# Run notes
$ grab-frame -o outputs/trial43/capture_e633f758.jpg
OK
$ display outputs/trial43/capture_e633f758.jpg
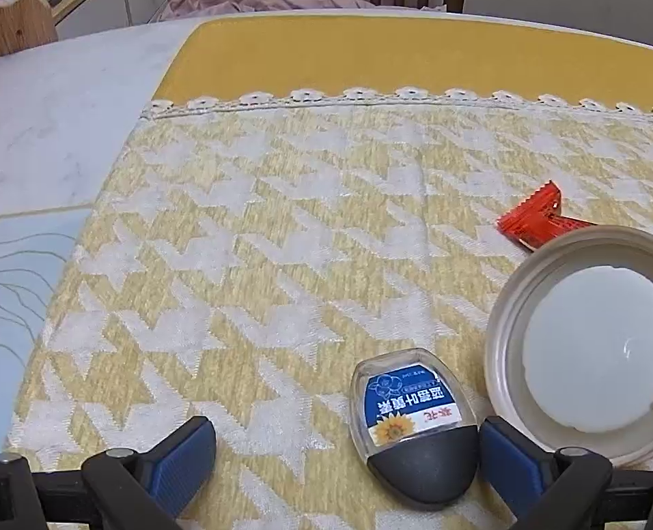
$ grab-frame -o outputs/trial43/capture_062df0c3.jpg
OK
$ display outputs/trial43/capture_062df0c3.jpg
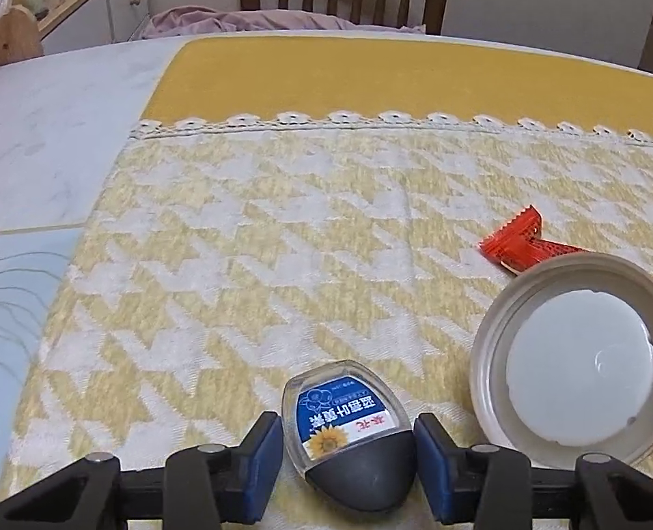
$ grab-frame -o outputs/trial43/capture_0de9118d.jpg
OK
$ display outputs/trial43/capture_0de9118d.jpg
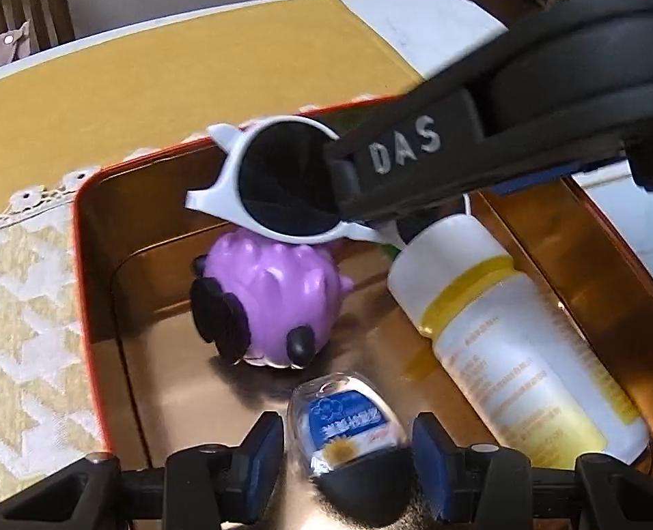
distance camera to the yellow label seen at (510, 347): 155 millimetres
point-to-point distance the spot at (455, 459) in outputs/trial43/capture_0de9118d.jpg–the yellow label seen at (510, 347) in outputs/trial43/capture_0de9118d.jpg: 62 millimetres
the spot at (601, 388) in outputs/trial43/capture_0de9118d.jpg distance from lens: 141 millimetres
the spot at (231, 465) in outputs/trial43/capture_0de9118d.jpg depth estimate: 104 millimetres
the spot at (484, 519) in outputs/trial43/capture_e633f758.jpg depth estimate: 142 millimetres
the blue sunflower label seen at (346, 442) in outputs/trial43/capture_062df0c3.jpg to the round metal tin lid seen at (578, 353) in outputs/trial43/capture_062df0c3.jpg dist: 82 millimetres
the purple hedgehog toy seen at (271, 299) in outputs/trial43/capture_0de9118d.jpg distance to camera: 165 millimetres
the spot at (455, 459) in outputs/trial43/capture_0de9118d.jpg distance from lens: 104 millimetres
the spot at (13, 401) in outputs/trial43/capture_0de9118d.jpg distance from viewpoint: 188 millimetres
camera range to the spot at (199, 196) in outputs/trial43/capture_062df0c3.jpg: 278 millimetres
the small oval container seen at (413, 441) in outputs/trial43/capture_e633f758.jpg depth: 146 millimetres
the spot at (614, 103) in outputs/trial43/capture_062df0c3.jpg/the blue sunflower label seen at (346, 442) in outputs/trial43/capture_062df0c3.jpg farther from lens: The spot at (614, 103) in outputs/trial43/capture_062df0c3.jpg
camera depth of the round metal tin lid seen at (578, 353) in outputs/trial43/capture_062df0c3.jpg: 152 millimetres
